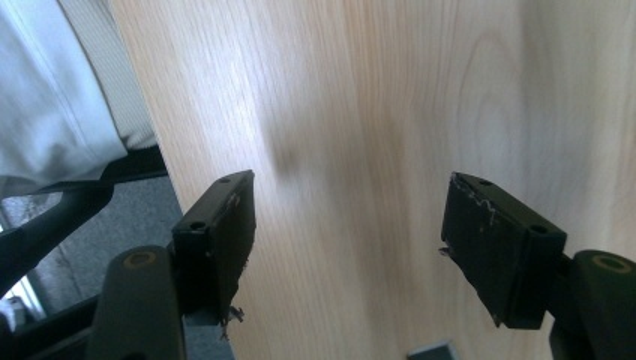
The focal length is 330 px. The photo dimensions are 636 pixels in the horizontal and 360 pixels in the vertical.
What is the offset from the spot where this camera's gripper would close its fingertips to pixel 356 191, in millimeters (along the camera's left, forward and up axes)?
(-7, 19, 2)

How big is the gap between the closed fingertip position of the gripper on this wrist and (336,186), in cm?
1.9

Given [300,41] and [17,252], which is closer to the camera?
[300,41]

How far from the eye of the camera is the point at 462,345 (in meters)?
0.153

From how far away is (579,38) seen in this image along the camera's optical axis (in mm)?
110

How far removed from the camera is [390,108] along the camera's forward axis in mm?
120

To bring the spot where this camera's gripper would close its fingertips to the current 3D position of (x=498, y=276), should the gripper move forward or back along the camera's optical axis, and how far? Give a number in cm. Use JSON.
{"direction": "back", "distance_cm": 3.8}

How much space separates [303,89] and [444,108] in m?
0.052

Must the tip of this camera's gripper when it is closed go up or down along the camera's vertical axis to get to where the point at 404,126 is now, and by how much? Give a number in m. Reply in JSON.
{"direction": "up", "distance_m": 0.026}

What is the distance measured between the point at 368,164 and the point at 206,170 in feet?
0.212

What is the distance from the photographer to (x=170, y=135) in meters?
0.127

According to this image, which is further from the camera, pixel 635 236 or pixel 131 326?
pixel 635 236

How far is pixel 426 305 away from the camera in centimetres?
14.7

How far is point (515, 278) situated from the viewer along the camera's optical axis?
69mm

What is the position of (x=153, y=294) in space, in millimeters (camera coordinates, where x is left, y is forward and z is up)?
(29, 57, -20)

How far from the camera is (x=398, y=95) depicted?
118 millimetres

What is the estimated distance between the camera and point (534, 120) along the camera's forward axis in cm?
11.9

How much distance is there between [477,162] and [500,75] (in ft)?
0.106

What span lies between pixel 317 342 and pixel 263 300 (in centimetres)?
3.4

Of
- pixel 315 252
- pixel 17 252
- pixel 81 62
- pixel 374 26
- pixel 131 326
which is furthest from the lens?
pixel 17 252

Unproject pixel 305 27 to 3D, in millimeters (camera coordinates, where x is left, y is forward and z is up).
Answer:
(4, 113, 53)

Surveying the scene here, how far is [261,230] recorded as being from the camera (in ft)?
0.455

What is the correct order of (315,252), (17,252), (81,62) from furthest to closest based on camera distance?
(17,252) → (81,62) → (315,252)

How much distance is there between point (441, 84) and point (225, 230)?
90 mm

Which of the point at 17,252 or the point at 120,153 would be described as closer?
the point at 120,153

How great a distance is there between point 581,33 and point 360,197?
0.094 meters

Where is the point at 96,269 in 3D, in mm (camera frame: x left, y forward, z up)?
(608, 892, -247)
